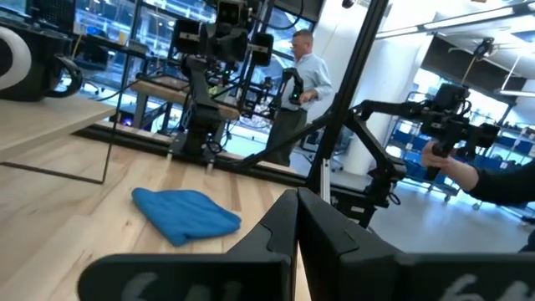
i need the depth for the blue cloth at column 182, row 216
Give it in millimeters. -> 459
